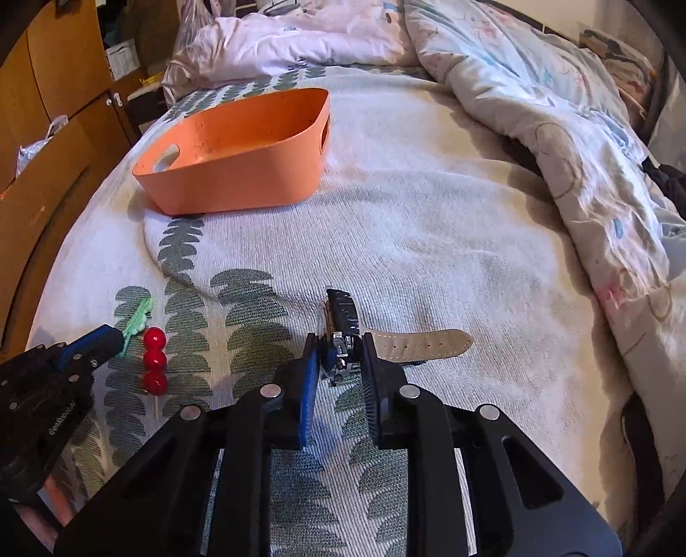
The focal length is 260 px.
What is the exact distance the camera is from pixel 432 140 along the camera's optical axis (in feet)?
0.970

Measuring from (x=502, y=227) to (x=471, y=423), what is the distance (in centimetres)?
19.5

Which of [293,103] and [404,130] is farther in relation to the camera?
[404,130]

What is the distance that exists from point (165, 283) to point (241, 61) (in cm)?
55.8

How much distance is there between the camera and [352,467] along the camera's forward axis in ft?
0.364

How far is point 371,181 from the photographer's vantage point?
0.760 feet

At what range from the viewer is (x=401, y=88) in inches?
16.26

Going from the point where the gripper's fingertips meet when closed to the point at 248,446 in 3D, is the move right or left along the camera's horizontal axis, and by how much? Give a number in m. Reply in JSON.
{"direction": "left", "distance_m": 0.023}

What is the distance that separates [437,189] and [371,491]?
24.0 cm

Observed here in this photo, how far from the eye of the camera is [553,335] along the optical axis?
147 mm

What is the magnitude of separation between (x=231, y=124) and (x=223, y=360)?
27.3cm

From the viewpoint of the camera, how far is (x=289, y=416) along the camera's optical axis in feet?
0.222

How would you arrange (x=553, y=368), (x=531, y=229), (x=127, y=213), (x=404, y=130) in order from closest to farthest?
(x=553, y=368) → (x=531, y=229) → (x=127, y=213) → (x=404, y=130)

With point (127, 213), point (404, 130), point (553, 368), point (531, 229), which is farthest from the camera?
point (404, 130)

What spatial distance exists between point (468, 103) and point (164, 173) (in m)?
0.457

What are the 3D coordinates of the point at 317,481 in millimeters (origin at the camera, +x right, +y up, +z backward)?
(-11, -109, -108)

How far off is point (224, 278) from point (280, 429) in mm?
134

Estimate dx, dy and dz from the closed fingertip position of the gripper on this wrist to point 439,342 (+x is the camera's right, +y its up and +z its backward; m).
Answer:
(0.056, -0.002, -0.011)

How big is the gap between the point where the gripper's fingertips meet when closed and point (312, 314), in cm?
4.0

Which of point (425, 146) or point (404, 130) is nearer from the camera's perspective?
point (425, 146)

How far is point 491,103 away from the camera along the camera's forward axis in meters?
0.287

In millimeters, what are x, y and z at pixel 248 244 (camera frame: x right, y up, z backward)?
(-71, 24, -201)

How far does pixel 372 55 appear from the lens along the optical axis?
490mm

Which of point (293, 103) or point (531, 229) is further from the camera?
point (293, 103)

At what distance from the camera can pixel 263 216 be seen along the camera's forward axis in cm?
22.3

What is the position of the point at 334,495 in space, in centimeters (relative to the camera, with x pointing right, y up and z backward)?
(-0.2, -11.3, -10.2)

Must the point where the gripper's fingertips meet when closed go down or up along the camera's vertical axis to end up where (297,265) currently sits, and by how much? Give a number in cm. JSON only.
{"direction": "up", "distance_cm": 4.3}
